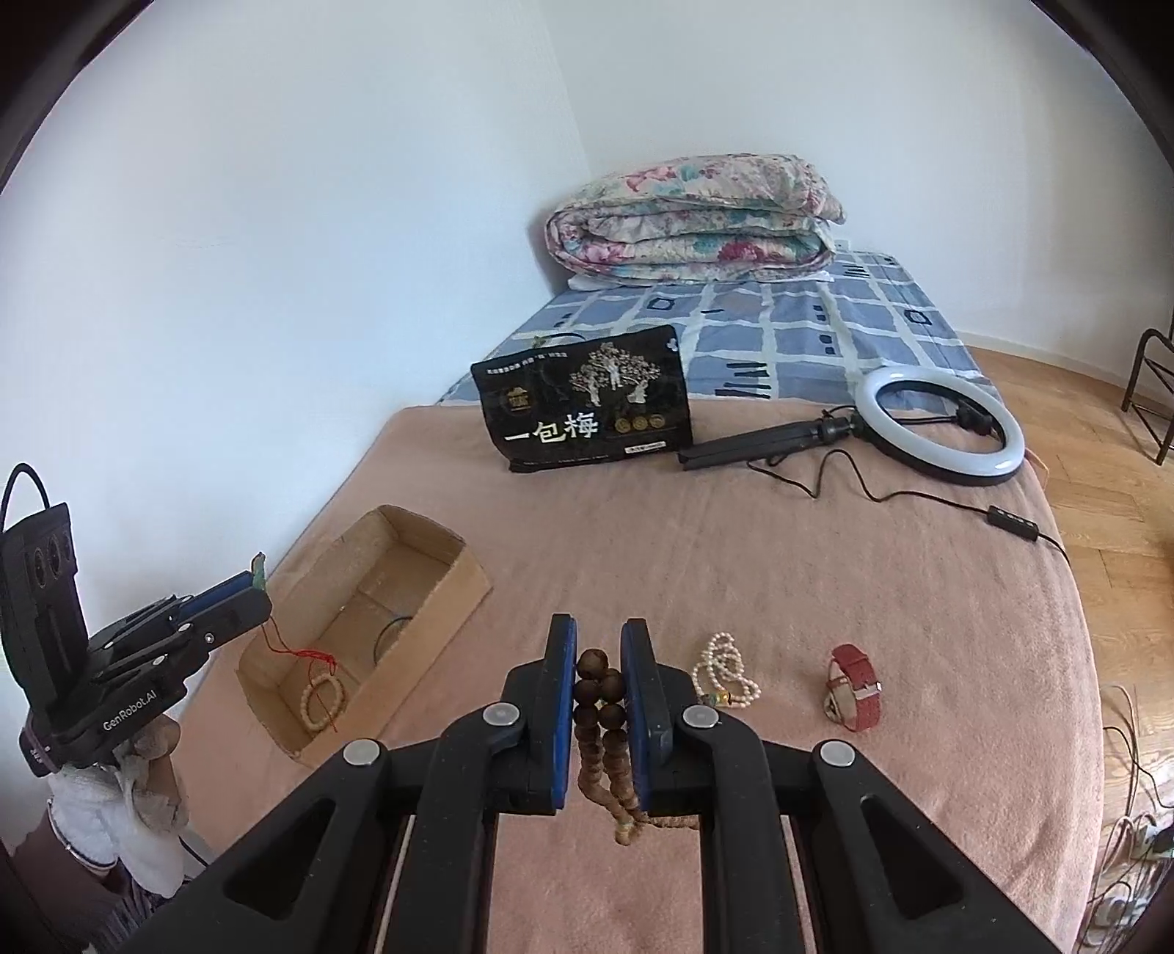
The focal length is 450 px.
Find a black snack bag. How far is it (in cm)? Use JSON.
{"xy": [587, 410], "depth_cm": 50.3}
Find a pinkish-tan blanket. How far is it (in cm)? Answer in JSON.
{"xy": [734, 557], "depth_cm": 39.4}
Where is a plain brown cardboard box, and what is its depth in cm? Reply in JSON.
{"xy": [447, 587], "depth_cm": 37.4}
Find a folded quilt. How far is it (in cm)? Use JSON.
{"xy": [690, 219], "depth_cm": 90.1}
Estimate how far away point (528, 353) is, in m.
0.469
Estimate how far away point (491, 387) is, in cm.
50.0
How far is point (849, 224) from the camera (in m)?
1.066
